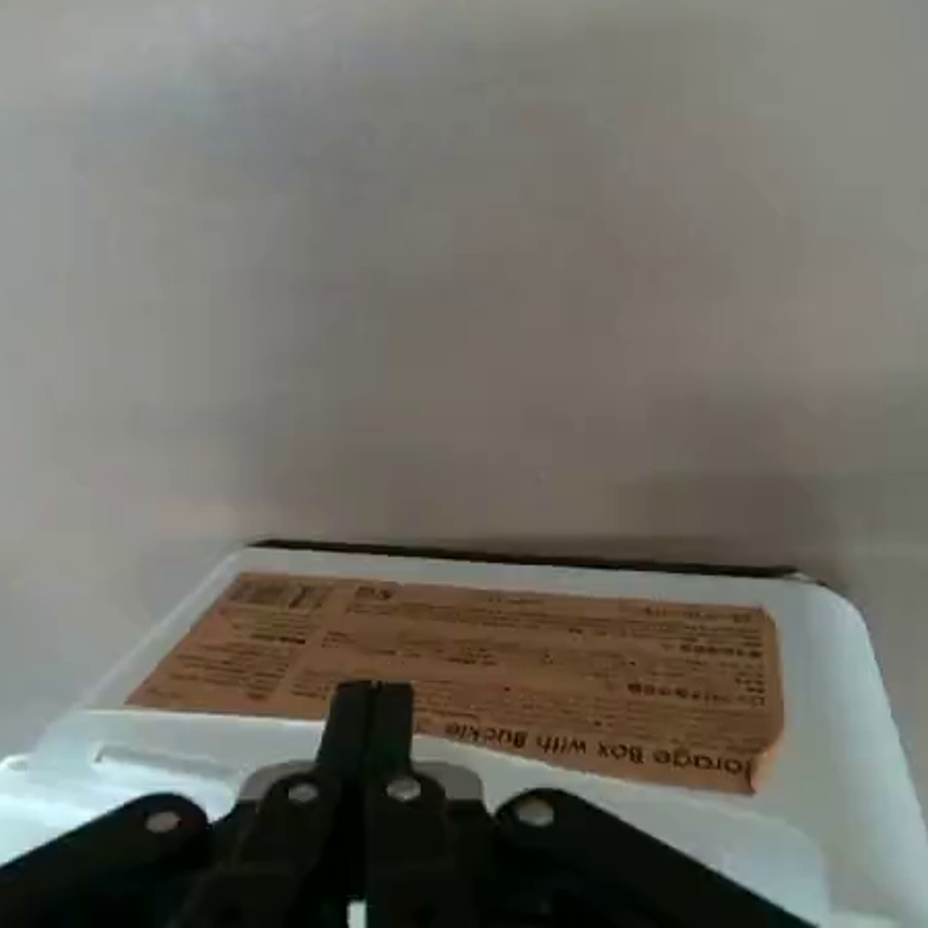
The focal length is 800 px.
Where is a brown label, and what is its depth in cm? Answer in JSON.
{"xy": [638, 689], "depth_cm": 18.3}
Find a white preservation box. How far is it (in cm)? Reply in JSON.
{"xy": [830, 840], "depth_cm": 14.0}
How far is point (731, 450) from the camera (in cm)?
20.7
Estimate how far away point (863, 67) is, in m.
0.159
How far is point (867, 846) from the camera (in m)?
0.138
